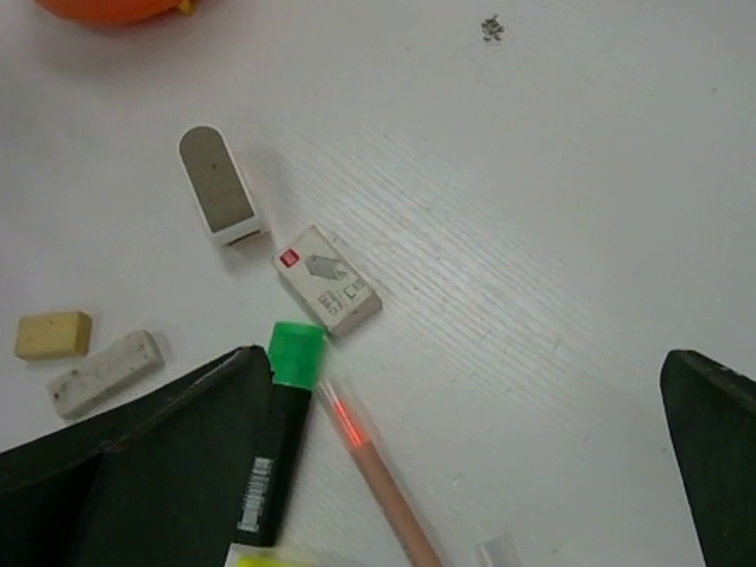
Input: Check whether the blue highlighter lies right of the TCP.
Output: Yes
Input: The gripper must shift which way to line up with the small white box @ (340, 298), left or right?
Output: Left
Input: What is the separation between the fingertips and the beige eraser @ (54, 335)?
Output: ~11.2 inches
Input: How much more must the gripper move forward for its fingers to be level with the blue highlighter?
Output: ~0.6 inches
Input: Would the hand remain short of the small white box @ (340, 298) following a 2.6 inches forward move along its axis?
Output: Yes
